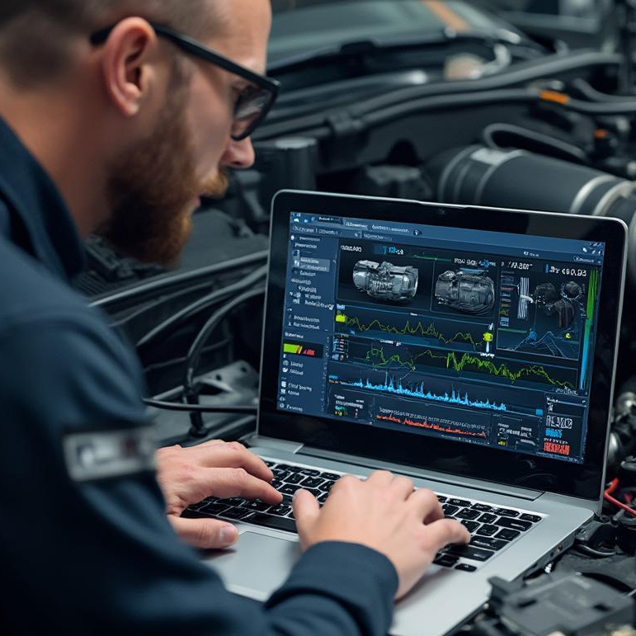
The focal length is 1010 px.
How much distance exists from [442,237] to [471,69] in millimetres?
1255

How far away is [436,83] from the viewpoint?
6.20ft

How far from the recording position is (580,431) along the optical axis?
1.06 meters

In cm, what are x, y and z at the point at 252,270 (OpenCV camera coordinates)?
(-10, -7, 157)

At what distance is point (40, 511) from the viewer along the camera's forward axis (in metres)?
0.60

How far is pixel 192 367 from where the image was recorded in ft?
4.62

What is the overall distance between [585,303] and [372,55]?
1.30 meters

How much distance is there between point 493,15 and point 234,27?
2015 millimetres

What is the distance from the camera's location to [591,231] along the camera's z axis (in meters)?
1.05

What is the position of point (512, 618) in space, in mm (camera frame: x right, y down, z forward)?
(152, 234, 794)

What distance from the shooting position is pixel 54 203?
777 millimetres

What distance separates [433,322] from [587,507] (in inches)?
10.1

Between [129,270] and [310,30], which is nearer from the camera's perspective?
[129,270]

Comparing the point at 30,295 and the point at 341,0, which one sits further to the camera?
the point at 341,0

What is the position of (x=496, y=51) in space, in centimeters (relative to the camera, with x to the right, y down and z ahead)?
(42, -63, 237)

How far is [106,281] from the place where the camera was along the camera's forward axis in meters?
1.50

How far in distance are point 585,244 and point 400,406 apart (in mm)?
278

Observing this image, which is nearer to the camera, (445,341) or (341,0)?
(445,341)

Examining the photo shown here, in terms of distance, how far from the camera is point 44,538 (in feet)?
1.97

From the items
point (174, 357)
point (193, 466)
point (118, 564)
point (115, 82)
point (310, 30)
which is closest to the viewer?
point (118, 564)

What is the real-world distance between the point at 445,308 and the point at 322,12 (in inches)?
54.1

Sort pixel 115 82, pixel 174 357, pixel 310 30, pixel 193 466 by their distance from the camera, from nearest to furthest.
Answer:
pixel 115 82 → pixel 193 466 → pixel 174 357 → pixel 310 30

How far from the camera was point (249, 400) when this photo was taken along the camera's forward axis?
1.43 meters
